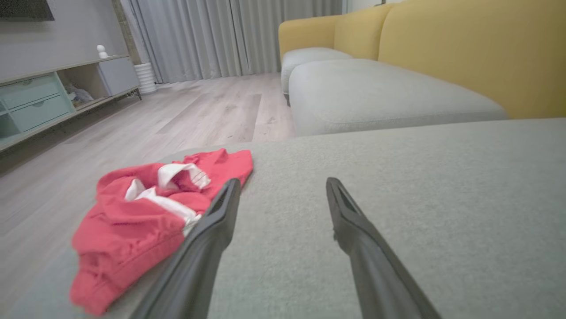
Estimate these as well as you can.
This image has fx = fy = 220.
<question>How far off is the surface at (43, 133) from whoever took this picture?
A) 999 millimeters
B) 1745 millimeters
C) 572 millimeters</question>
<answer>B</answer>
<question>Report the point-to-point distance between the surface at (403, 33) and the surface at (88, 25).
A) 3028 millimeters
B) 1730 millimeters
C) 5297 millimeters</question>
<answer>A</answer>
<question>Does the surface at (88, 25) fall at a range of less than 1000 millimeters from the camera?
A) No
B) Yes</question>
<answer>A</answer>
